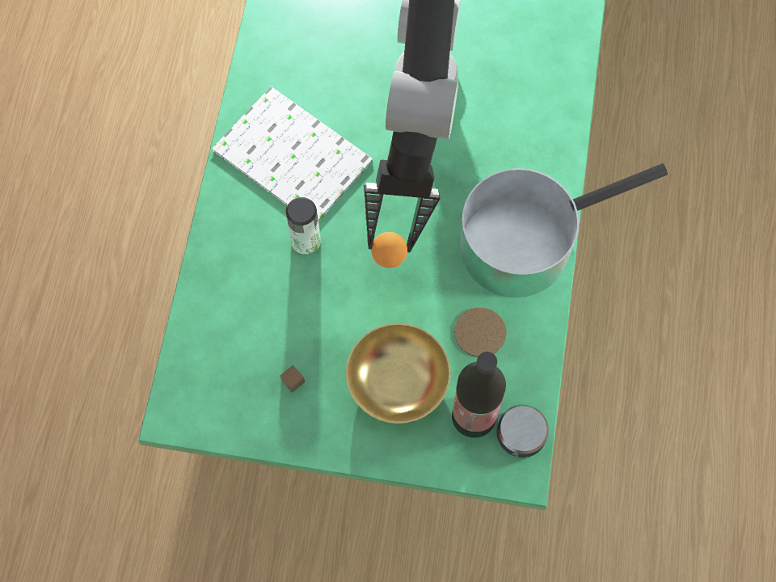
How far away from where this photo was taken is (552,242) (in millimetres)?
2159

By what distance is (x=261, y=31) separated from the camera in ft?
7.63

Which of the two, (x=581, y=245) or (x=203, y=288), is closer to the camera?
(x=203, y=288)

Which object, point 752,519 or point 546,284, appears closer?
point 546,284

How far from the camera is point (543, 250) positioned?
84.77 inches

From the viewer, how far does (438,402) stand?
2.00 metres

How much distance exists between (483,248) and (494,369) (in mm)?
431

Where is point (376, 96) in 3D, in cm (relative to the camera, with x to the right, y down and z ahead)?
(-2.2, -36.8, 227.4)

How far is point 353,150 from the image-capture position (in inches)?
87.36

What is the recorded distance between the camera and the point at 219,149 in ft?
7.28

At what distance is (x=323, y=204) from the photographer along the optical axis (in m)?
2.18

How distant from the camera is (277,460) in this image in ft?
6.62

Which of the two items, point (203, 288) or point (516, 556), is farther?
point (516, 556)

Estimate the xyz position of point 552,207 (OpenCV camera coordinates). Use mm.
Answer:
(295, -150, 2155)

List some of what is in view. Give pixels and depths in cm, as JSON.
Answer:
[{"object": "bottle", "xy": [478, 396], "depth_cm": 184.0}, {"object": "bowl", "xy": [398, 373], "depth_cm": 207.0}]

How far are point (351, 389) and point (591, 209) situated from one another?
1117 mm

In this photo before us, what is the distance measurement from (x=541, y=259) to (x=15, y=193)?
1434 mm

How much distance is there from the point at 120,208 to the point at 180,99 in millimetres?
327
